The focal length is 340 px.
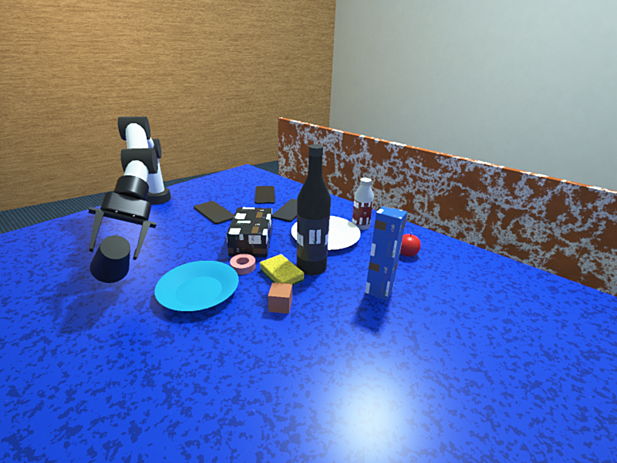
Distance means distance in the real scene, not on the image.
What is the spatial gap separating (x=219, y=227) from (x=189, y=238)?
0.313ft

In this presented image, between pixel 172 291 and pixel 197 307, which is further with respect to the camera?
pixel 172 291

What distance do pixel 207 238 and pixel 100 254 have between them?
0.333 metres

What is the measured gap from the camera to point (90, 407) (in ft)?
1.697

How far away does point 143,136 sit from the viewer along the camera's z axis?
0.883m

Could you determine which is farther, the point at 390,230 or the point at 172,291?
the point at 172,291

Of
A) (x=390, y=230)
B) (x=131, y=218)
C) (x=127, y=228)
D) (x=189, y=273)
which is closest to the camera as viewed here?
(x=390, y=230)

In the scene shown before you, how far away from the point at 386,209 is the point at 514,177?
22.70 inches

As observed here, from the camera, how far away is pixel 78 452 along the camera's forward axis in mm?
461

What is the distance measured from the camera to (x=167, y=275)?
0.770 m

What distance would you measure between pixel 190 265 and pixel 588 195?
41.17 inches

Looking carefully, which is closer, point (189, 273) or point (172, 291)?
point (172, 291)

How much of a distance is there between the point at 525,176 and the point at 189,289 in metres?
0.970

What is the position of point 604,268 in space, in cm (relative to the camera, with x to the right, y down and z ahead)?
(81.9, 10.4, 94.5)

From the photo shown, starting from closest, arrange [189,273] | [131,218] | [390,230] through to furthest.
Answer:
[390,230], [131,218], [189,273]

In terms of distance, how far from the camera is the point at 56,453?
459 millimetres

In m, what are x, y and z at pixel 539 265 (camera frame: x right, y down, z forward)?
(0.713, 0.106, 1.054)

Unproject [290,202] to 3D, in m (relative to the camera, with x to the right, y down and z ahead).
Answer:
(-0.061, -0.098, 1.158)

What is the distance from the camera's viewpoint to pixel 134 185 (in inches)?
29.45

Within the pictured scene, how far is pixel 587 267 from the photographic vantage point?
3.186ft

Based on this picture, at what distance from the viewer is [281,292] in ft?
2.285

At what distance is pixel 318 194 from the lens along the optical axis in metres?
0.726

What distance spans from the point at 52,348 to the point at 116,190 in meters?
0.327
